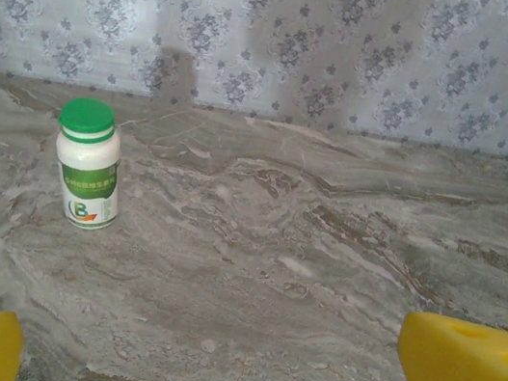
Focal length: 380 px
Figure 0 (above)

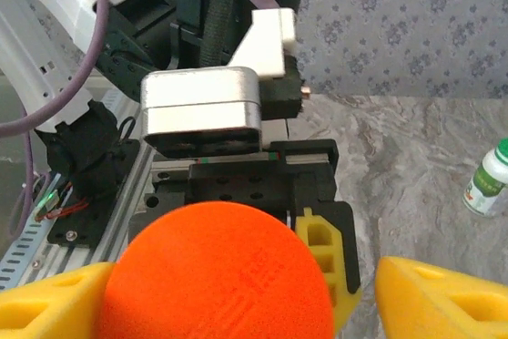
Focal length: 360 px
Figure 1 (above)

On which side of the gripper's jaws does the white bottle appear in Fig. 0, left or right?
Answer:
Left
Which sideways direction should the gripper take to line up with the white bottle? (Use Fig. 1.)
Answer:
Right
